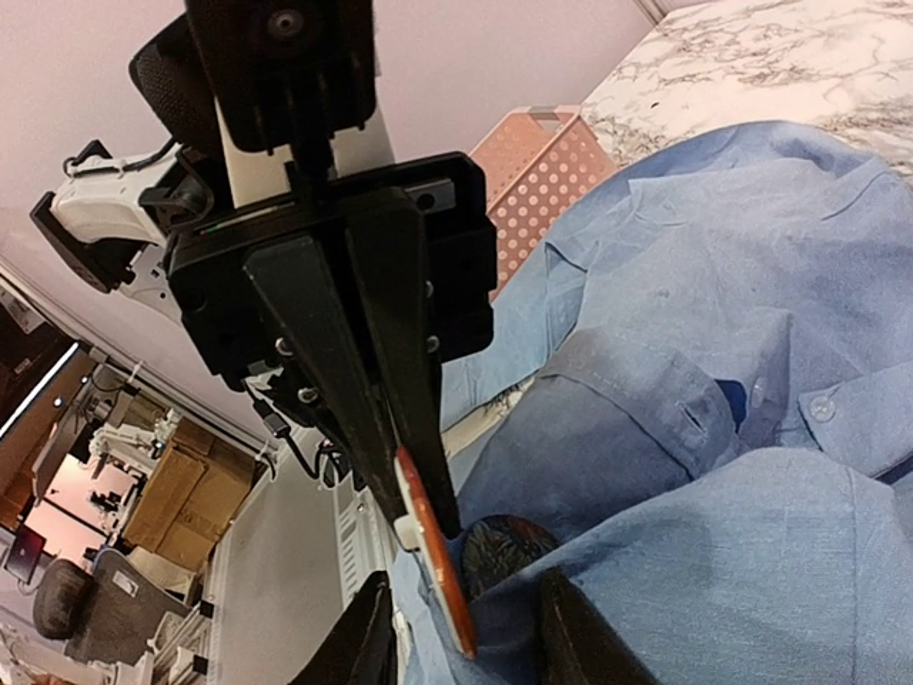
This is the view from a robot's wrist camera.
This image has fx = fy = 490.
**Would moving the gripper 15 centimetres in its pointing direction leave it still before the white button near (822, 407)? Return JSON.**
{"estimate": false}

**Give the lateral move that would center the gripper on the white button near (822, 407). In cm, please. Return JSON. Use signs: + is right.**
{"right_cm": 16.1}

